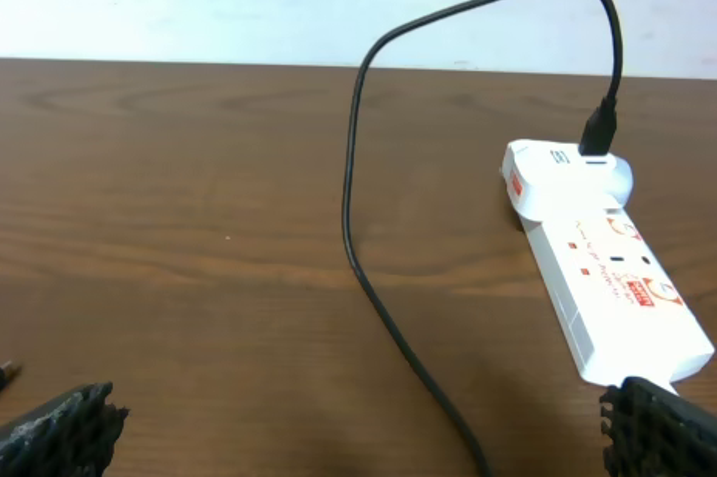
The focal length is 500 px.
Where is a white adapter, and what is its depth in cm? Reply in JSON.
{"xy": [635, 335], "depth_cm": 23.5}
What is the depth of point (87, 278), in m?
0.30
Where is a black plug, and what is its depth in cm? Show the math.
Location: (600, 125)
Edge pixels: (592, 155), (610, 97)
Size in the image = √((610 - 592)² + (155 - 97)²) = 61 px
Real size ≈ 3.4 cm
Depth = focal length × real size / size in the image = 500 × 3.4 / 61 = 27.9 cm
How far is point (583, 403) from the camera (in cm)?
23.9
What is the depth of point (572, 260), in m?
0.28
